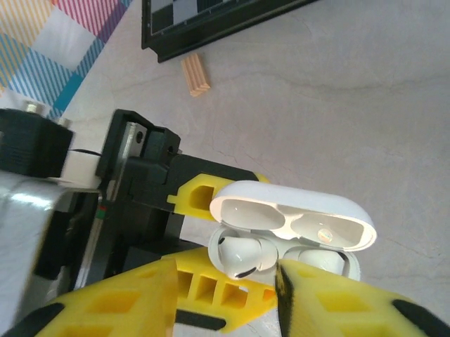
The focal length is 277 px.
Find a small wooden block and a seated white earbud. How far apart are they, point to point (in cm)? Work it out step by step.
Small wooden block: pixel (195, 74), depth ≈ 39.4 cm
Seated white earbud: pixel (243, 255), depth ≈ 10.5 cm
Difference in the image plane ≈ 17.4 cm
Depth difference = 39.4 − 10.5 = 28.9 cm
Straight-line distance = √(difference in the image plane² + depth difference²) = √(17.4² + 28.9²) = 33.7 cm
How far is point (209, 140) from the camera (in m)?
0.38
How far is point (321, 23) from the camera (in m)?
0.34
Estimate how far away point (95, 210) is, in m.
0.12
